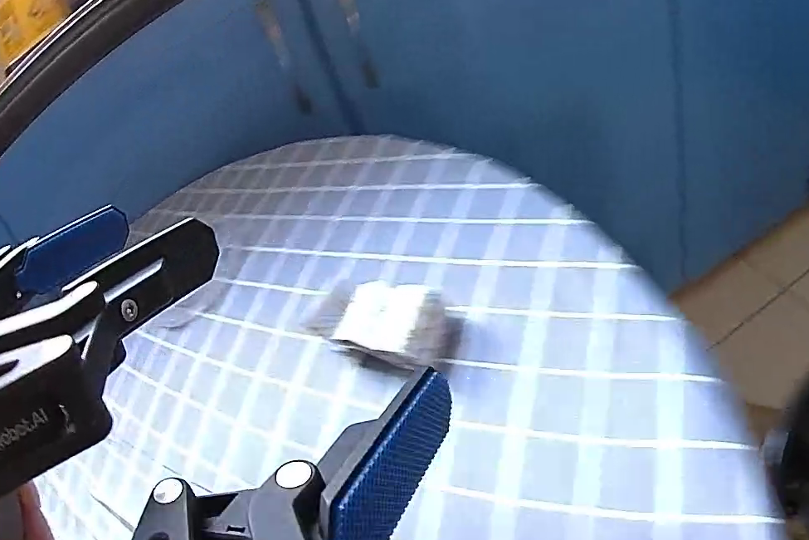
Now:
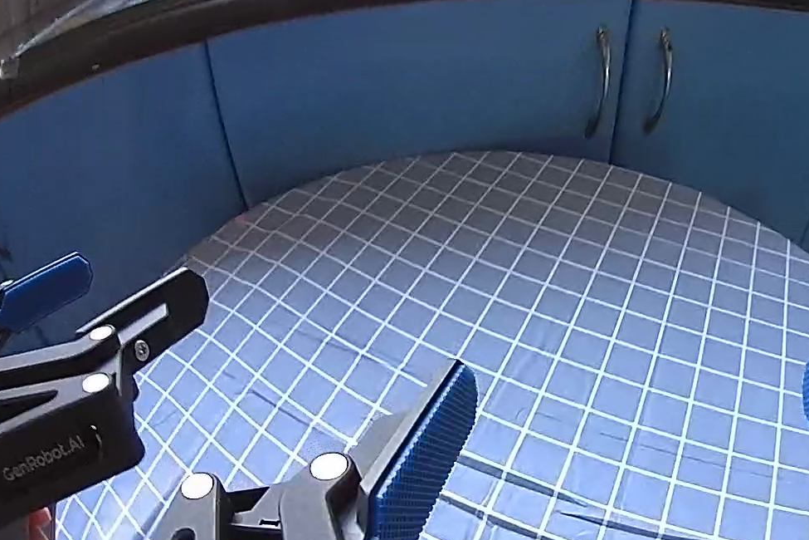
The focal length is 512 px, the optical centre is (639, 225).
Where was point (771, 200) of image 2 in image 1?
[603, 104]
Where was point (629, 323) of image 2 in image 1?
[248, 339]
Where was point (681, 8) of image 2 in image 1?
out of view
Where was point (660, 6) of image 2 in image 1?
out of view
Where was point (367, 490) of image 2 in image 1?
on the gripper
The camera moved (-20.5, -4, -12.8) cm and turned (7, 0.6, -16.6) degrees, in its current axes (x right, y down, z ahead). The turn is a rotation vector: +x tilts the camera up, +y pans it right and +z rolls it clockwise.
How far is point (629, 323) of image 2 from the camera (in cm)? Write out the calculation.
Same point in image 1: (248, 339)
Lens distortion: too large to triangulate
Estimated depth ~ 31.9 cm
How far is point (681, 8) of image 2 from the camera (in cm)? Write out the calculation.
Same point in image 1: out of view, so can't triangulate
Estimated depth ~ 45.9 cm
